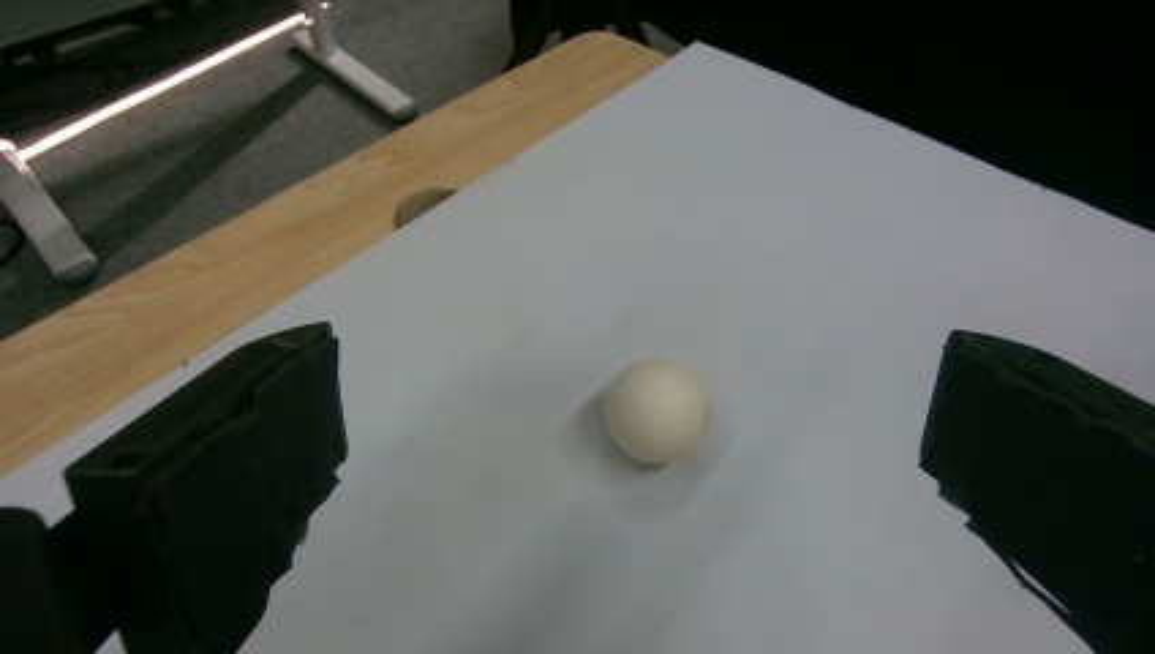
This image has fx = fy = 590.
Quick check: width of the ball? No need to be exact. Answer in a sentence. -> The ball is approximately 40 mm in width.
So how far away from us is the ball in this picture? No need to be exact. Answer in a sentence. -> The distance between the lens and the ball is 214 mm.
